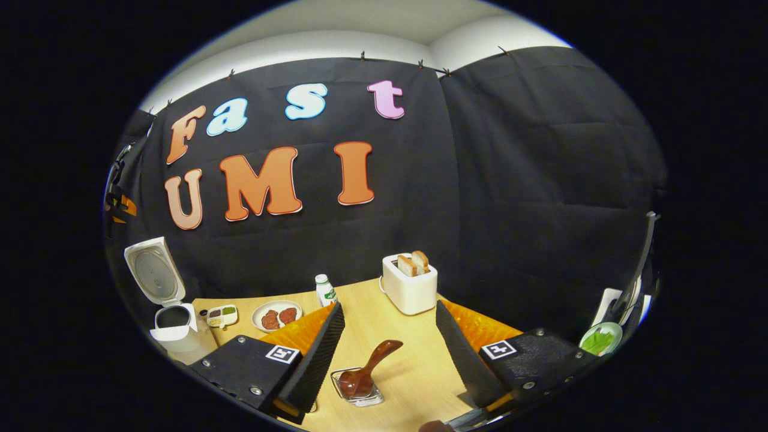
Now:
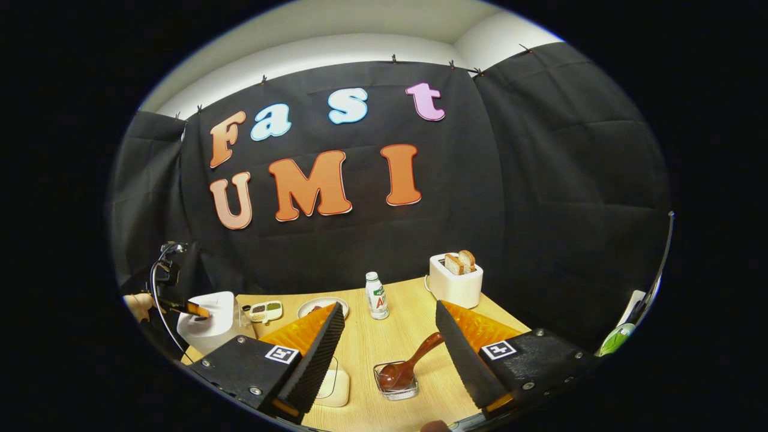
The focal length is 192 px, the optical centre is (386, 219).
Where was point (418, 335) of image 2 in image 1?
[374, 341]
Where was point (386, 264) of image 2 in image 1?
[338, 265]
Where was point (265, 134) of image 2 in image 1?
[220, 129]
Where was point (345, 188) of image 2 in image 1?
[296, 186]
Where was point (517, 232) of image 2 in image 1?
[473, 232]
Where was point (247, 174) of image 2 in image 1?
[199, 171]
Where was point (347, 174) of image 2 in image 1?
[298, 171]
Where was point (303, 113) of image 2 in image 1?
[261, 108]
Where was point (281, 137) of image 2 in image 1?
[235, 132]
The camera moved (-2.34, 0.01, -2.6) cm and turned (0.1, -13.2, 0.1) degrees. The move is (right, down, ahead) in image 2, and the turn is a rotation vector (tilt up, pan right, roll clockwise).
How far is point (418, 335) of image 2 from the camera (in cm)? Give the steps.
Same point in image 1: (374, 341)
Lens distortion: too large to triangulate
Depth by eye ≈ 45.8 cm
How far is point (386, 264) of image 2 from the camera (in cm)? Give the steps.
Same point in image 1: (338, 265)
Lens distortion: too large to triangulate
Depth by eye ≈ 89.6 cm
